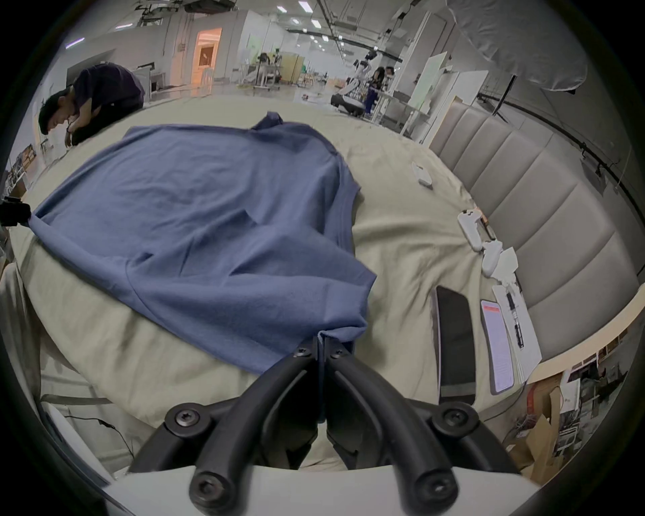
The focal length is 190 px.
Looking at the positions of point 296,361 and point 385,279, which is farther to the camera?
point 385,279

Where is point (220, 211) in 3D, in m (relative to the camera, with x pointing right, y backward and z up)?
(-0.126, -0.209, 0.057)

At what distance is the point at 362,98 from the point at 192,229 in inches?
174.02

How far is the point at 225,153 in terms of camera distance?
11.43 inches

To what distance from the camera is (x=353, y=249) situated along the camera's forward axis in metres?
0.233

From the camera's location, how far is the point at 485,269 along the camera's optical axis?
11.80 inches

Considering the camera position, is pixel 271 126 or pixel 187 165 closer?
pixel 187 165

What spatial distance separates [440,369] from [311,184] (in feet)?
0.972

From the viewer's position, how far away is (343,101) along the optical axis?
2.853 metres

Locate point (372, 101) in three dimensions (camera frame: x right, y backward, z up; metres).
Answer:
(1.103, -3.176, 3.445)

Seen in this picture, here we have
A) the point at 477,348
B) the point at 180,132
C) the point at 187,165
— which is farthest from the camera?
the point at 180,132

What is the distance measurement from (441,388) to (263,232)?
258 millimetres

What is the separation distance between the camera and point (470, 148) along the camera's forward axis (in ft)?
1.738

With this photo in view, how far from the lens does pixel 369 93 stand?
2.979 meters

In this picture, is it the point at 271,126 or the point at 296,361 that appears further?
the point at 271,126

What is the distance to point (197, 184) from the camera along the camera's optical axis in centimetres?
22.5

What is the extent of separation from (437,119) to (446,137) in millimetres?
2536

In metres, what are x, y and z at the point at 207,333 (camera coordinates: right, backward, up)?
(-0.092, -0.127, -0.060)

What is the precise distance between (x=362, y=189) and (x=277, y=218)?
17.9 centimetres

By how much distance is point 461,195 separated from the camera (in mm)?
516

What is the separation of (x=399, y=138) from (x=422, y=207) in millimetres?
649

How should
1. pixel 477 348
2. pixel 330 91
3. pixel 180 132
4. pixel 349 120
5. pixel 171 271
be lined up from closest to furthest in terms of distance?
pixel 171 271 → pixel 477 348 → pixel 180 132 → pixel 349 120 → pixel 330 91

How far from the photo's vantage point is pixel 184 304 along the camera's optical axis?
0.411 ft
